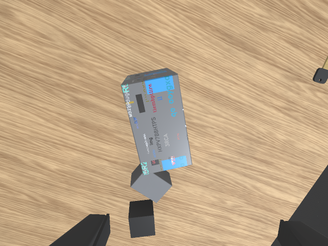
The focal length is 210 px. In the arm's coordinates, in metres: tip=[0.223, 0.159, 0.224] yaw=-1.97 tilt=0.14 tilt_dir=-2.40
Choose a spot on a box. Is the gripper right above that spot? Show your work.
Box: pixel (157, 120)
Where the gripper would land: (162, 123)
Error right in the picture ≈ -0.005 m
Error up in the picture ≈ 0.003 m
Picture right, in the arm's axes = (cos(yaw), sin(yaw)) = (cos(-1.97), sin(-1.97)) = (-0.389, -0.921)
Picture up, in the arm's axes = (-sin(yaw), cos(yaw)) = (0.921, -0.389)
Move = error right × picture right + error up × picture up = -0.005 × (-0.389, -0.921) + 0.003 × (0.921, -0.389) = (0.005, 0.003) m
New position = tip + move = (0.223, 0.159) + (0.005, 0.003) = (0.228, 0.162) m
Distance to move = √(0.005² + 0.003²) = 0.006 m
Lined up (within 0.02 m)? 0.006 < 0.02, so yes
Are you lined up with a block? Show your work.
Block: pixel (151, 183)
Where the gripper would land: (162, 123)
Error right in the picture ≈ -0.009 m
Error up in the picture ≈ -0.105 m
Picture right, in the arm's axes = (cos(yaw), sin(yaw)) = (cos(-1.97), sin(-1.97)) = (-0.389, -0.921)
Picture up, in the arm's axes = (-sin(yaw), cos(yaw)) = (0.921, -0.389)
Move = error right × picture right + error up × picture up = -0.009 × (-0.389, -0.921) + (-0.105) × (0.921, -0.389) = (-0.093, 0.049) m
New position = tip + move = (0.223, 0.159) + (-0.093, 0.049) = (0.130, 0.208) m
Distance to move = √((-0.093)² + 0.049²) = 0.105 m
Lined up (within 0.02 m)? 0.105 ≥ 0.02, so no
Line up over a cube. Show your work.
Cube: pixel (141, 218)
Where the gripper would land: (162, 123)
Error right in the picture ≈ -0.023 m
Error up in the picture ≈ -0.162 m
Picture right, in the arm's axes = (cos(yaw), sin(yaw)) = (cos(-1.97), sin(-1.97)) = (-0.389, -0.921)
Picture up, in the arm's axes = (-sin(yaw), cos(yaw)) = (0.921, -0.389)
Move = error right × picture right + error up × picture up = -0.023 × (-0.389, -0.921) + (-0.162) × (0.921, -0.389) = (-0.140, 0.084) m
New position = tip + move = (0.223, 0.159) + (-0.140, 0.084) = (0.083, 0.243) m
Distance to move = √((-0.140)² + 0.084²) = 0.163 m
Lined up before moving (within 0.02 m)? 0.163 ≥ 0.02, so no
